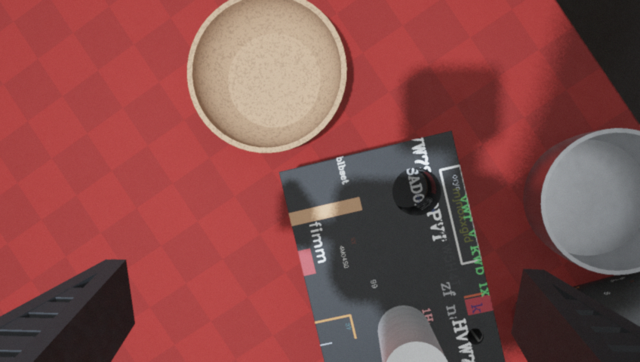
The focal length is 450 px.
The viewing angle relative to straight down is 5 degrees.
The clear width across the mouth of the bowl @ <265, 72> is 10.2cm.
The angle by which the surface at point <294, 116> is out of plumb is 89 degrees.
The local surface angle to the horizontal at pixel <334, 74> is 59 degrees.
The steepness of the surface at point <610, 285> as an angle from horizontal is 76 degrees.
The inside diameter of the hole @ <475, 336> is 1.0cm.
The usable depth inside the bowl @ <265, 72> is 3.1cm.
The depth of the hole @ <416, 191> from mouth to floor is 5.3cm.
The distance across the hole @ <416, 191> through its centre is 2.9cm.
